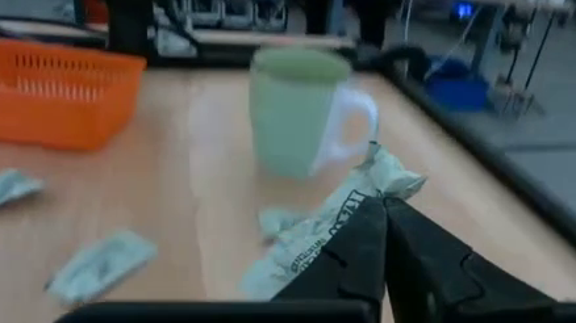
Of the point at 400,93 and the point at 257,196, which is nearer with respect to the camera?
the point at 257,196

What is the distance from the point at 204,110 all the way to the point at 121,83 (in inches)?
4.00

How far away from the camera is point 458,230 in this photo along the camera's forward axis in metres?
0.352

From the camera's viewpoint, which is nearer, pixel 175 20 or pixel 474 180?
pixel 474 180

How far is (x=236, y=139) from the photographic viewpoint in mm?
449

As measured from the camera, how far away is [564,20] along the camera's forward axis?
5087 mm

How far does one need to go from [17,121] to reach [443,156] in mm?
409

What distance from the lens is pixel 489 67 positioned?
2875mm

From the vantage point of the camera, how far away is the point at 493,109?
276.9 centimetres

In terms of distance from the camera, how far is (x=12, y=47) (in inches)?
18.25

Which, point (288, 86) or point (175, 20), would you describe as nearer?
point (288, 86)

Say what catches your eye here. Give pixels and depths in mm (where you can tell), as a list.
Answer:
- pale green cup [297,110]: 340 mm
- orange bin [37,93]

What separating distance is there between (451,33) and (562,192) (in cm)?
215.9

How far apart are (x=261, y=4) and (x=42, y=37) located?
1.691 m

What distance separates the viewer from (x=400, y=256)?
0.272 ft

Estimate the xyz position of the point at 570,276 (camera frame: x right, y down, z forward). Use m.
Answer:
(0.222, 0.091, 0.313)

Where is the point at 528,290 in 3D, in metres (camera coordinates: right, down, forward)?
(0.034, 0.019, 0.058)

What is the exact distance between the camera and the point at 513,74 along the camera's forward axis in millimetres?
2987
